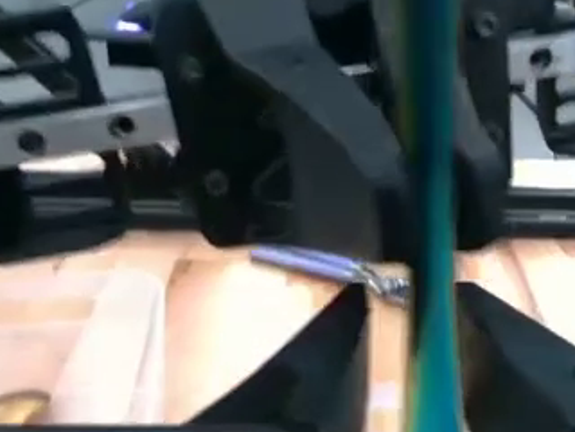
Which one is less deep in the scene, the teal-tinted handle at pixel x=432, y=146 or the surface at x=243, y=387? Pretty sure it's the surface at x=243, y=387.
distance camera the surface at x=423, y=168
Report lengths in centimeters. Estimated at 9.3 cm.
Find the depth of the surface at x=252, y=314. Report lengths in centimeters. The depth is 45.3 cm.
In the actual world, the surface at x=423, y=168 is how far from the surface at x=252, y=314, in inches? Close to 14.7 in.
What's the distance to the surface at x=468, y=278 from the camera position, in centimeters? The camera is 49.7 cm from the surface at x=468, y=278.
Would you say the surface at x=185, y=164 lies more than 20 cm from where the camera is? no
